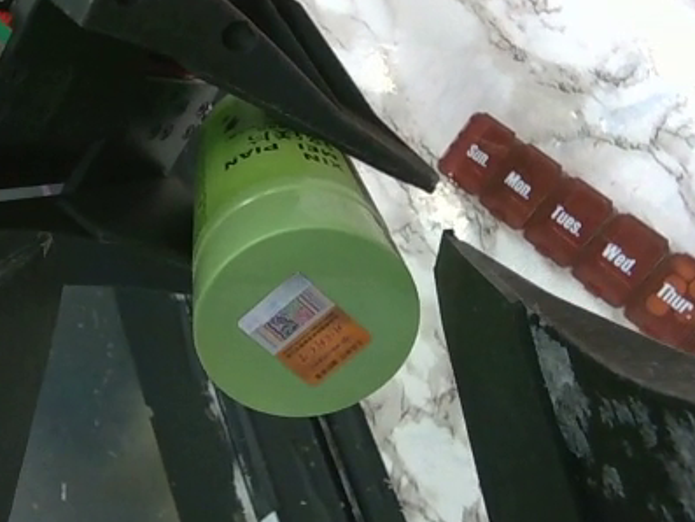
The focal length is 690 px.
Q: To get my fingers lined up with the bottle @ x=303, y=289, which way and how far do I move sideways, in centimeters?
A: Close to 1.2 centimeters to the right.
